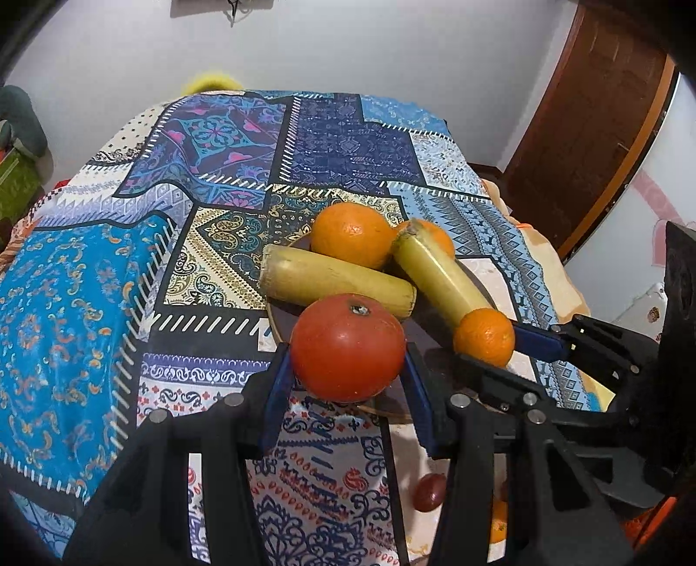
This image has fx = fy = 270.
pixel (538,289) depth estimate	274 millimeters
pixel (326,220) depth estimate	198 millimeters
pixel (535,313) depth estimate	249 millimeters
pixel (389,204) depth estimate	324 millimeters
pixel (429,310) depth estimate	219 millimeters
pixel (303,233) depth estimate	258 millimeters
